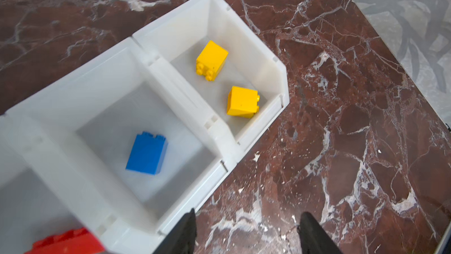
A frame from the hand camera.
1. Do your fingertips sit left of the blue brick at [145, 159]? True or false?
false
2. To reach where the white container at [55, 182] sits, must the yellow brick at [210, 61] move closer to the camera or farther from the camera?
closer
3. Right or left — which way should the gripper go to line up with the red lego at [61, 249]?
left
